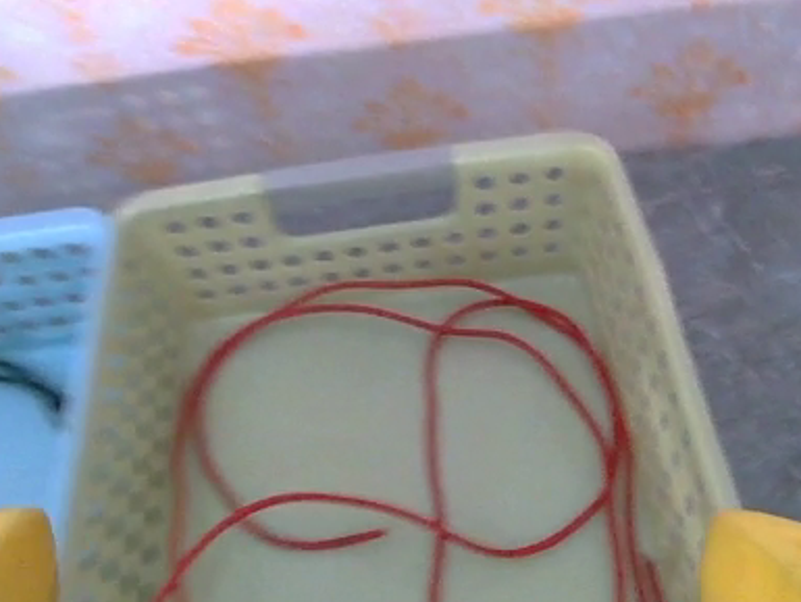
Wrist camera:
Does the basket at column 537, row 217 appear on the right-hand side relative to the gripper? Yes.
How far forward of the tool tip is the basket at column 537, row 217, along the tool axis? 25.5 cm.
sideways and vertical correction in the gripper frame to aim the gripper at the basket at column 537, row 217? 7.0 cm to the right and 7.2 cm down.
